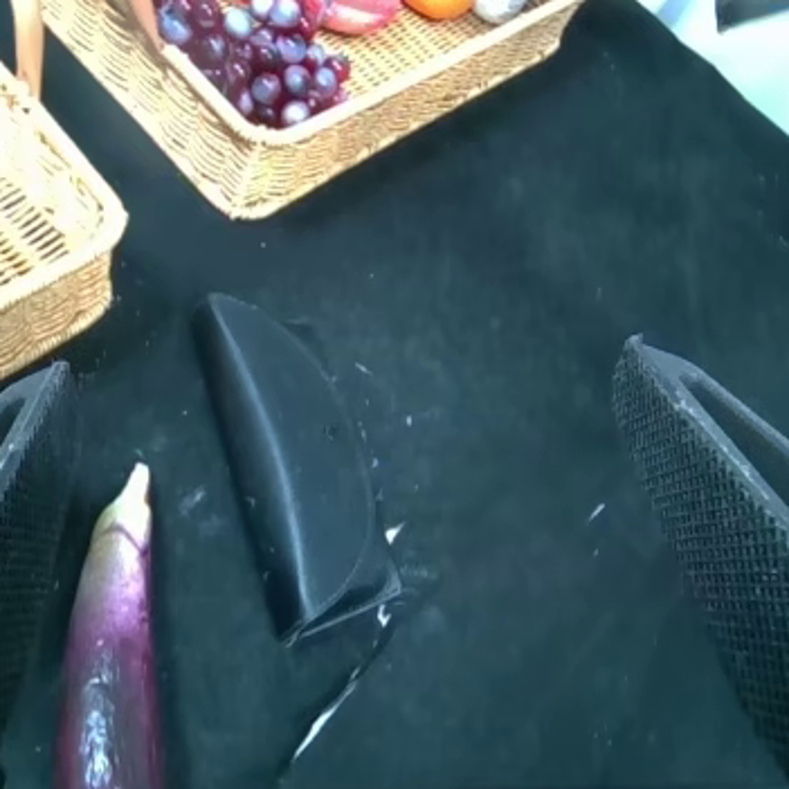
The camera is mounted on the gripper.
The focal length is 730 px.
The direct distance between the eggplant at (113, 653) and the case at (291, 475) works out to 0.112 meters.
